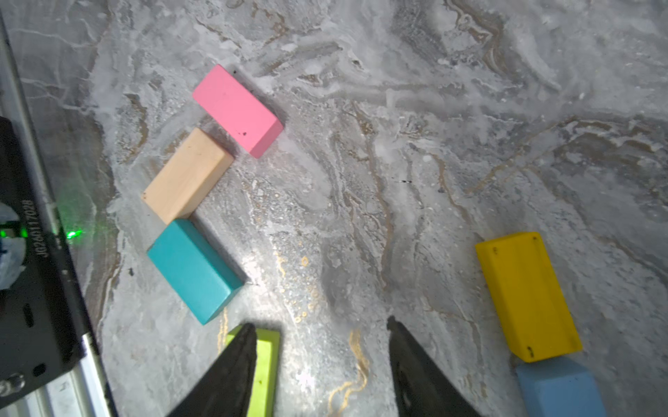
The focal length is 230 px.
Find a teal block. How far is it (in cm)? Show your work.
Pixel: (203, 280)
Endpoints: (163, 232), (224, 306)
Size in pixels = √((224 - 163)² + (306 - 232)²) = 96 px
True size ≈ 6.0 cm
Distance from the camera = focal length × true size / size in pixels = 230 × 6.0 / 96 = 14.4 cm
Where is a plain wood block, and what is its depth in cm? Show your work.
Pixel: (177, 190)
Endpoints: (158, 215), (215, 141)
Size in pixels = √((215 - 158)² + (215 - 141)²) = 93 px
True size ≈ 5.9 cm
Distance from the camera = focal length × true size / size in pixels = 230 × 5.9 / 93 = 14.6 cm
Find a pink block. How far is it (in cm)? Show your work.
Pixel: (228, 101)
Endpoints: (203, 79), (271, 143)
Size in pixels = √((271 - 203)² + (143 - 79)²) = 93 px
True size ≈ 6.2 cm
Distance from the camera = focal length × true size / size in pixels = 230 × 6.2 / 93 = 15.3 cm
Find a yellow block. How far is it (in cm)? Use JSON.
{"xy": [532, 309], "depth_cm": 12.4}
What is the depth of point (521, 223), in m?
0.141
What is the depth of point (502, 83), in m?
0.151
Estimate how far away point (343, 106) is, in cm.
16.0
